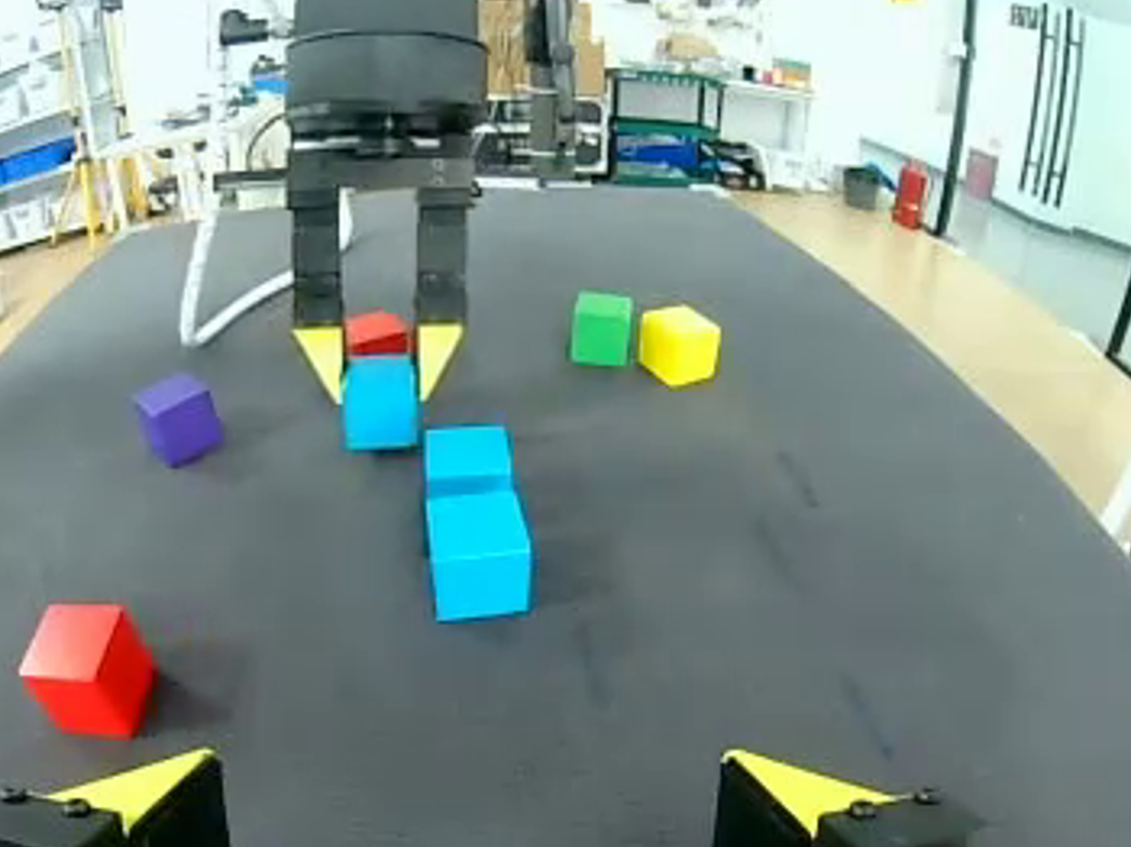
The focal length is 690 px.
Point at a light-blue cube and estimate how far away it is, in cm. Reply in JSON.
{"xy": [479, 531], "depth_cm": 21.5}
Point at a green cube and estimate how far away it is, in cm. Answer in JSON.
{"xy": [599, 337], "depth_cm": 35.1}
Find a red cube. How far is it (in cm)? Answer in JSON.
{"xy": [82, 667], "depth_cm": 16.8}
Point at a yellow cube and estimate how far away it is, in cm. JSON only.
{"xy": [680, 344], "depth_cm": 32.9}
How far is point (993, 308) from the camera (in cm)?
248.9
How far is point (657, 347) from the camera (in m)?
0.342
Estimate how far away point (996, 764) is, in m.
0.168
